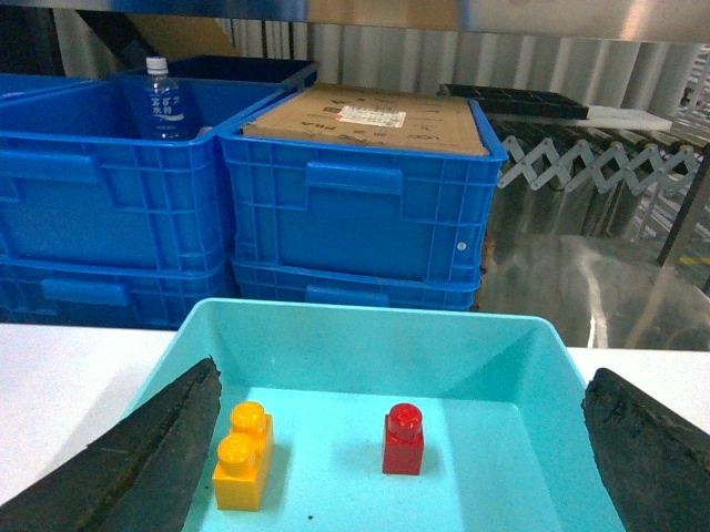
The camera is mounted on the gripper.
Question: Looking through the camera, which side of the yellow two-stud brick at x=242, y=454 does the red block at x=402, y=440 not sit on, right or left?
Answer: left

Question: If the red block at x=402, y=440 were shoved straight toward the yellow two-stud brick at x=242, y=454, which way would it slide in the camera's view, right or left?
Answer: left

